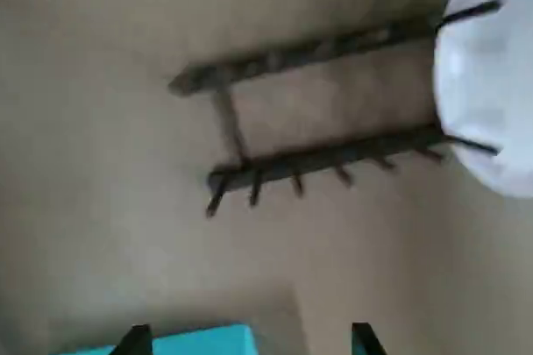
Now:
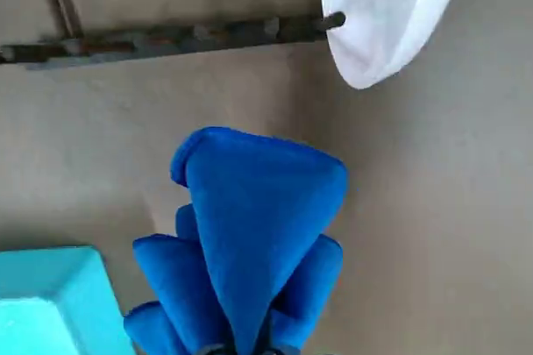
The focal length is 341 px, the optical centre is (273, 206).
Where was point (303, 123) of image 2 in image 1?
[422, 202]
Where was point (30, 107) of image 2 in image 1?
[201, 218]
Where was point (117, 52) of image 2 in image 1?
[280, 171]
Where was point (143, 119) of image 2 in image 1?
[291, 216]
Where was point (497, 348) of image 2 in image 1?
out of view
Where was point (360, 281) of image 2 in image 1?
[474, 324]
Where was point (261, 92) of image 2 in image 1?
[388, 183]
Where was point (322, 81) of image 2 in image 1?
[436, 169]
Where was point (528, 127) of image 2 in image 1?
out of view
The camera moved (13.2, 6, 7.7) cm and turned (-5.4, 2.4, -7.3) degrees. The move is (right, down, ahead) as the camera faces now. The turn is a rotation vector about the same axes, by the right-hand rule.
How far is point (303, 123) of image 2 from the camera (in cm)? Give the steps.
Match in image 1: (422, 202)
Lens distortion: small
Corrected for the turn = (422, 202) rotated by (5.4, -2.4, 7.3) degrees = (407, 188)
Shift in x = 407 - 303 = 104 px
Pixels from centre = 407 - 273 = 134 px
Depth = (focal length * move right - pixels from centre * move ahead) / shift = (341 * 13.2 - 134 * 7.7) / 104 = (4501.2 - 1031.8) / 104 = 3469.4 / 104 = 33.4 cm
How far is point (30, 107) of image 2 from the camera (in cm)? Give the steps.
Match in image 1: (201, 218)
Lens distortion: small
Corrected for the turn = (201, 218) rotated by (5.4, -2.4, 7.3) degrees = (187, 176)
Shift in x = 187 - 30 = 157 px
Pixels from centre = 187 - 273 = -86 px
Depth = (focal length * move right - pixels from centre * move ahead) / shift = (341 * 13.2 - (-86) * 7.7) / 157 = (4501.2 - (-662.2)) / 157 = 5163.4 / 157 = 32.9 cm
